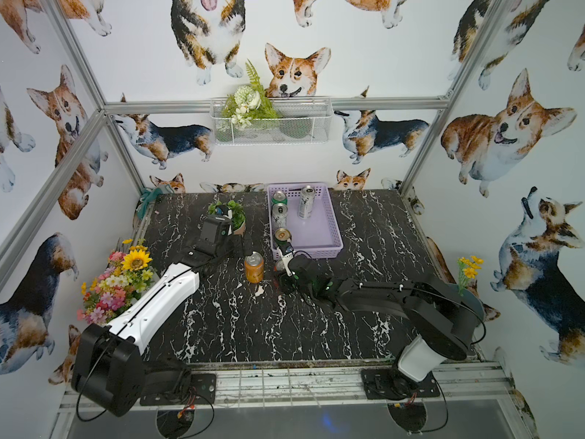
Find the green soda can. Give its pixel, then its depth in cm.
(279, 196), 107.4 cm
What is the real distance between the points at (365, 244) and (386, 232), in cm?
11.1
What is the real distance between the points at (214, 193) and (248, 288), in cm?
50.3
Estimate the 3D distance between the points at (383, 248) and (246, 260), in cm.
54.1
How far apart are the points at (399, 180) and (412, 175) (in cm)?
7.3
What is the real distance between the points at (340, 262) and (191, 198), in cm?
69.3
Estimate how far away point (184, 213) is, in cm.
117.5
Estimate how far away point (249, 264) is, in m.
0.892
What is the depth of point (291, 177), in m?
1.231
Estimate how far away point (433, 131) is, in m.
1.028
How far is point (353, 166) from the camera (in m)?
1.183
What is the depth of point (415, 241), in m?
1.076
